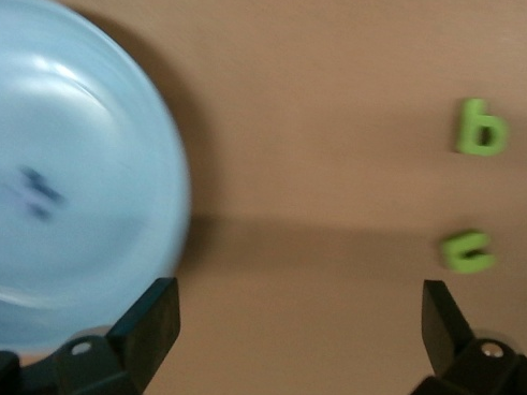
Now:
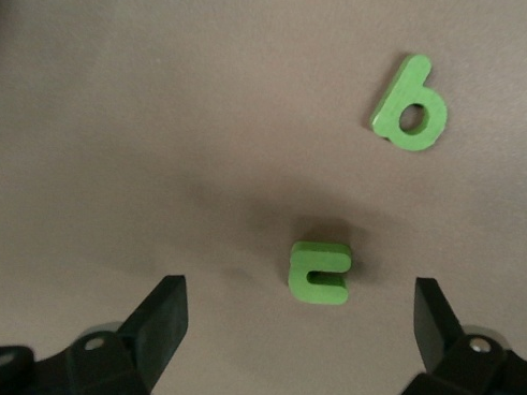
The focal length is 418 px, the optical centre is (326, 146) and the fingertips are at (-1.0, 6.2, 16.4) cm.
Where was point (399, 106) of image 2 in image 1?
[474, 133]
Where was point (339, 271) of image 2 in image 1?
[477, 245]
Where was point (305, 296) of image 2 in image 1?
[464, 270]
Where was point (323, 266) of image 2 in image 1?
[465, 247]
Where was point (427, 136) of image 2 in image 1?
[500, 143]
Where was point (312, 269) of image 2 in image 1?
[461, 251]
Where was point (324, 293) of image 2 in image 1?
[475, 263]
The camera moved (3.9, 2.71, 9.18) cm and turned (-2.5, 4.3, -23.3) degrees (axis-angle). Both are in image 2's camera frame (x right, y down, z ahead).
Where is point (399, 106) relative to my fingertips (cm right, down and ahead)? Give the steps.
In image 1: (474, 133)
Lens distortion: small
Without the rotation = (474, 133) rotated by (2.5, -4.3, 23.3) degrees = (437, 168)
Shift in y = 168 - 106 = 62 px
Pixels from centre = 168 - 146 = 22 px
Depth = (focal length * move down - pixels from centre * move ahead) / shift = (418 * 2.71 - 22 * 9.18) / 62 = (1132.78 - 201.96) / 62 = 930.82 / 62 = 15.0 cm
Right of the camera = (x - centre x) * depth / focal length = (399 - 326) * 15.0 / 418 = 2.6 cm
Down from the camera = (y - centre y) * depth / focal length = (106 - 146) * 15.0 / 418 = -1.4 cm
From the fingertips = (right, down, depth) - fingertips = (2.6, -1.4, 15.0) - (-1.0, 6.2, 16.4) = (3.6, -7.6, -1.4) cm
Is that point where the fingertips would close? no
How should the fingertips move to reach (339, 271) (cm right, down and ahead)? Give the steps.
In image 1: (477, 245)
Lens distortion: small
Without the rotation = (477, 245) rotated by (2.5, -4.3, 23.3) degrees = (396, 268)
Shift in x = 396 - 339 = 57 px
Pixels from centre = 396 - 326 = 70 px
Depth = (focal length * move right - pixels from centre * move ahead) / shift = (418 * 3.9 - 70 * 9.18) / 57 = (1630.2 - 642.6) / 57 = 987.6 / 57 = 17.3 cm
Right of the camera = (x - centre x) * depth / focal length = (339 - 326) * 17.3 / 418 = 0.5 cm
Down from the camera = (y - centre y) * depth / focal length = (271 - 146) * 17.3 / 418 = 5.2 cm
From the fingertips = (right, down, depth) - fingertips = (0.5, 5.2, 17.3) - (-1.0, 6.2, 16.4) = (1.5, -1.0, 0.9) cm
Is that point where the fingertips would close? maybe
